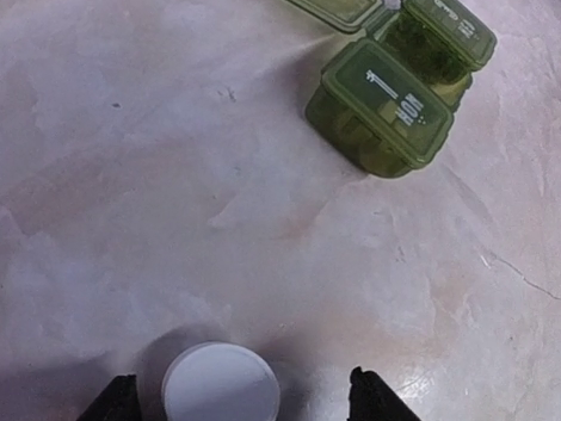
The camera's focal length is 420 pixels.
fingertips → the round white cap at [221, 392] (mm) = 7
